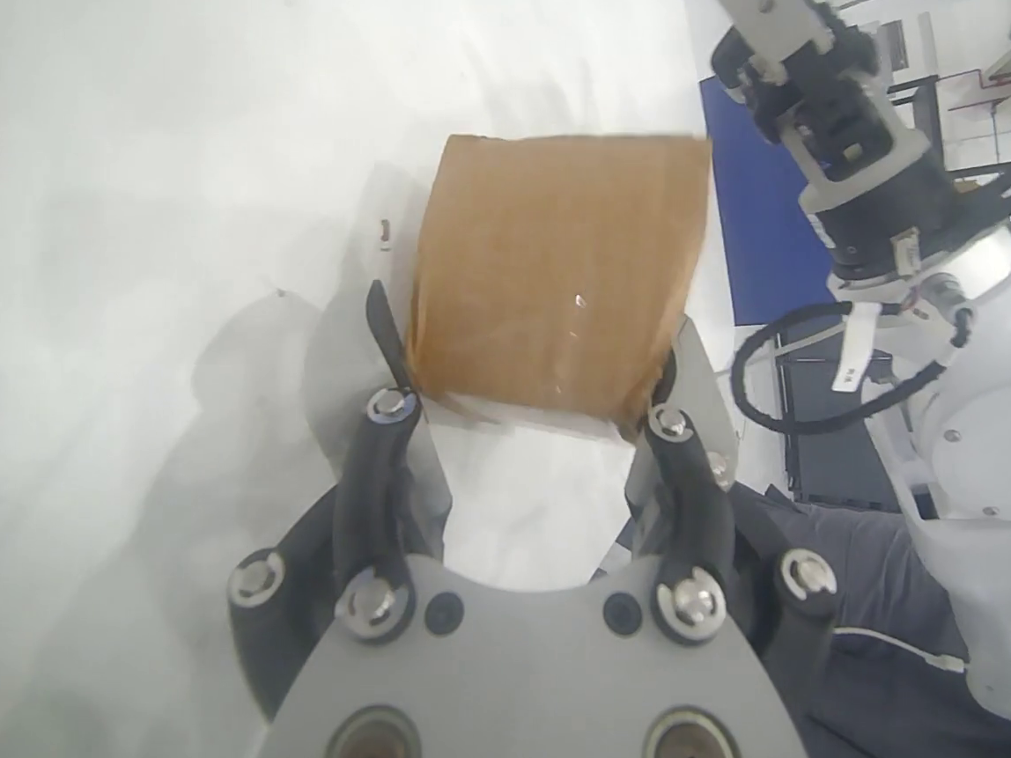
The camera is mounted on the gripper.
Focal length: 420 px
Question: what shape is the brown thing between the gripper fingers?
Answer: it's roughly square, with slightly uneven edges.

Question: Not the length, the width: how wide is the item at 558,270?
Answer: 73 mm

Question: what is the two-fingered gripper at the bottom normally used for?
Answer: grabbing and holding things

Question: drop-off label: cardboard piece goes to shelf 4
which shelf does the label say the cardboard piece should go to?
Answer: the label says it should go to shelf 4.

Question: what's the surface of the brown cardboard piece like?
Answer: mostly plain with a few small shiny spots

